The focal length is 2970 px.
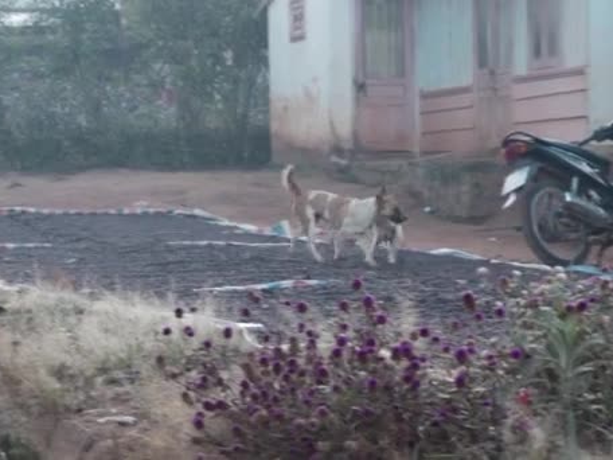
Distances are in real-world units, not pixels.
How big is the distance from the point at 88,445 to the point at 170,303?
155 inches

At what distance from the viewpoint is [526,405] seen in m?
9.22

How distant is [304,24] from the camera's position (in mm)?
40817

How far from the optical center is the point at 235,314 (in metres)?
14.4

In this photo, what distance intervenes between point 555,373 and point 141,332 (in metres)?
3.34

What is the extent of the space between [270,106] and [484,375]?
115 feet

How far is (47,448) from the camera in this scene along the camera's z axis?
11739 mm

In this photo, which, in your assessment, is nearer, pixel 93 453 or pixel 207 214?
pixel 93 453

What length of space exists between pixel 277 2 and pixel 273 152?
241 cm

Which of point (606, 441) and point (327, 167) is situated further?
point (327, 167)

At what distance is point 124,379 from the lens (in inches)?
469

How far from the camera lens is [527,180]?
2124cm

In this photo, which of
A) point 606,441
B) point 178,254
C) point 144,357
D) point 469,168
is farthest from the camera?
point 469,168

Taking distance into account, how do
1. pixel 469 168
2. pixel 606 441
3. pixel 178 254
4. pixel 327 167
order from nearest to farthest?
pixel 606 441 → pixel 178 254 → pixel 469 168 → pixel 327 167

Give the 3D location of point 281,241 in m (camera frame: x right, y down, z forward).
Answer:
(-0.21, 0.10, 25.46)

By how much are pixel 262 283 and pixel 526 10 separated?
15.0 m

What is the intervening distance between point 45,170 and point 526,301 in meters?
33.2

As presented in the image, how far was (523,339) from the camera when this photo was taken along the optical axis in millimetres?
9905

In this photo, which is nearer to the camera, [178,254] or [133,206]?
[178,254]

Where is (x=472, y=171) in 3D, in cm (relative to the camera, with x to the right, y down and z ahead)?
(174, -61, 3125)

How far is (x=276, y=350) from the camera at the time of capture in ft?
33.1

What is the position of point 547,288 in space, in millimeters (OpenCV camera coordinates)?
(866, 210, 10689)

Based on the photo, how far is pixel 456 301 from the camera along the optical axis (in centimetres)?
1555
